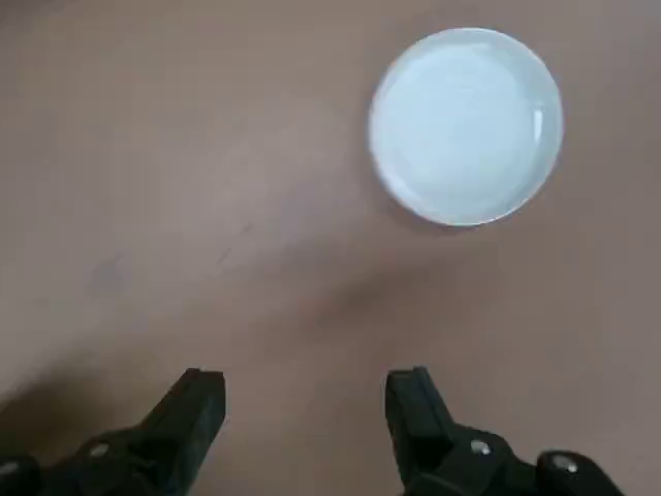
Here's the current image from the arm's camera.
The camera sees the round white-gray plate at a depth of 39.6 centimetres.
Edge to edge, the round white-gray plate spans 19.1 centimetres.
